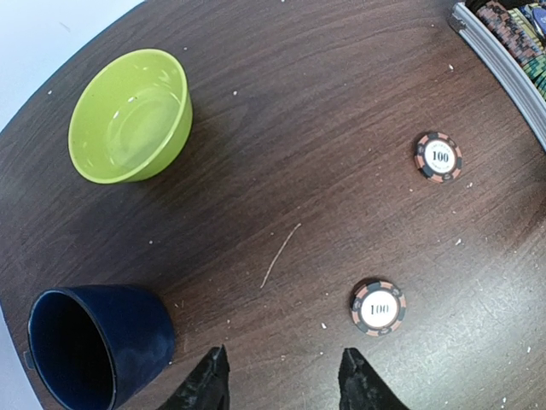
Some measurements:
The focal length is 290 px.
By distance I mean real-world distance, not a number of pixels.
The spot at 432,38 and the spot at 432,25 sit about 0.020 m from each other.
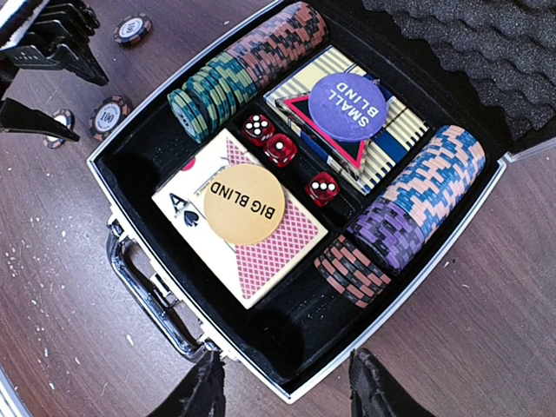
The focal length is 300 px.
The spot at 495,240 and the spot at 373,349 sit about 0.123 m from each other.
